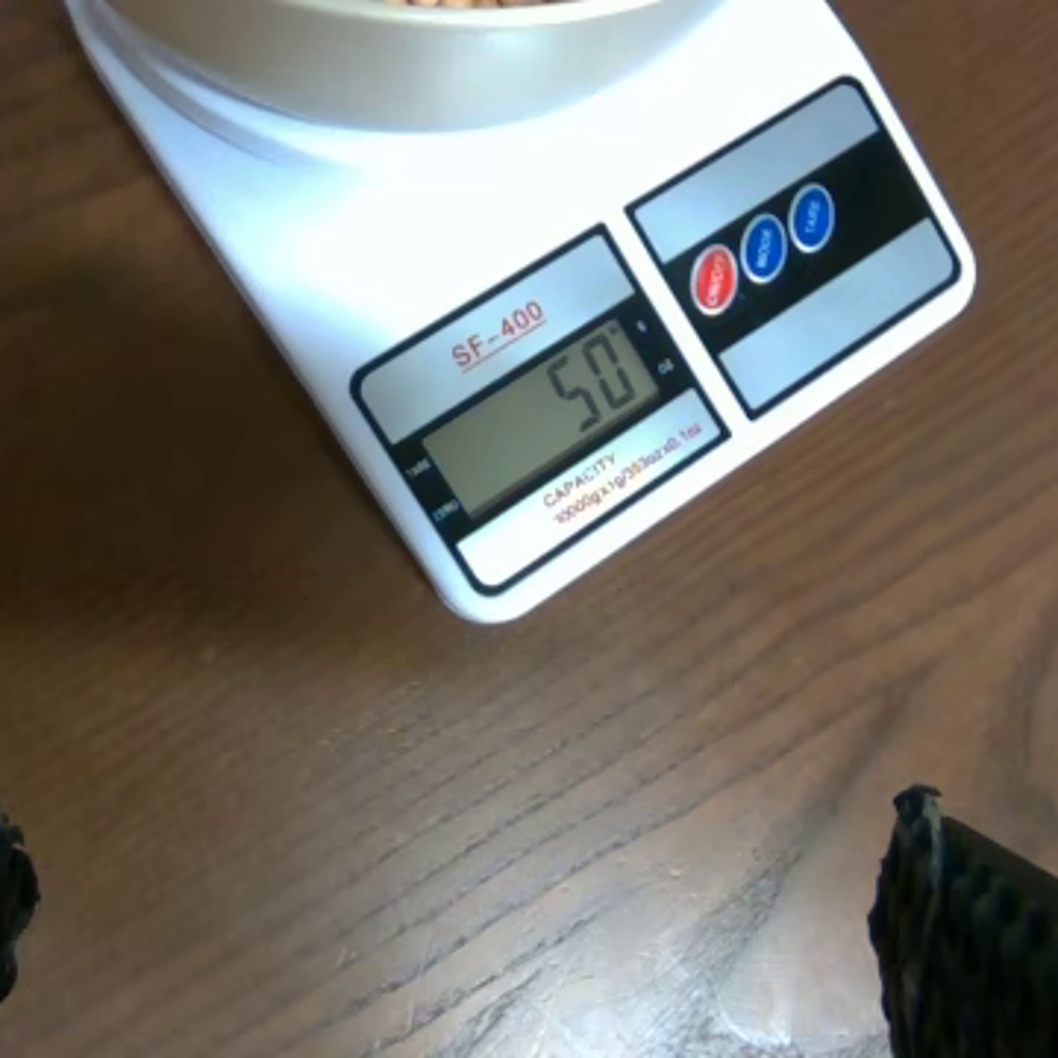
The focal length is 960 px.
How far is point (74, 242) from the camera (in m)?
0.212
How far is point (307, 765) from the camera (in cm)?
20.5
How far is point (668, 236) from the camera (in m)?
0.212
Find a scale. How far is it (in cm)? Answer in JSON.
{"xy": [580, 292], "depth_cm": 20.8}
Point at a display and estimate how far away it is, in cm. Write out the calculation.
Position in the image: (559, 407)
Opposite edges: (448, 480), (640, 354)
Size in pixels = √((640 − 448)² + (480 − 354)²) = 230 px
Real size ≈ 5.1 cm
Depth = focal length × real size ÷ size in pixels = 960 × 5.1 ÷ 230 = 21.3 cm
